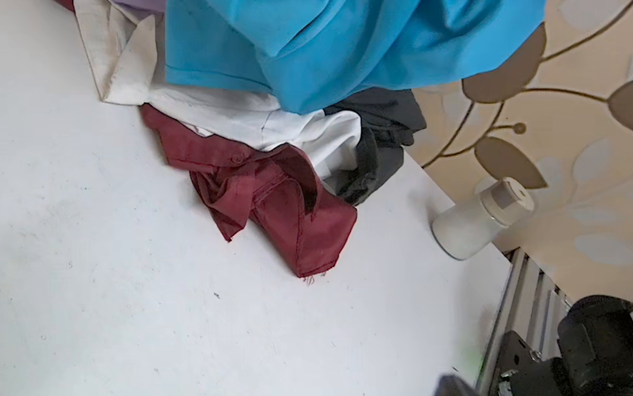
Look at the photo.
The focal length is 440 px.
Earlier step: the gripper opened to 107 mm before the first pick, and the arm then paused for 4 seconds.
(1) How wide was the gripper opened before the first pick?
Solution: 107 mm
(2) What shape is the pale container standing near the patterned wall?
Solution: Roughly cylindrical
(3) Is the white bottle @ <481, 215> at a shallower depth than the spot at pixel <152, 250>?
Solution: no
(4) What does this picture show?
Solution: A pile of crumpled fabrics in several colours lies on a white surface, with a small whitish container near a leaf-patterned wall and some dark equipment at the lower right.
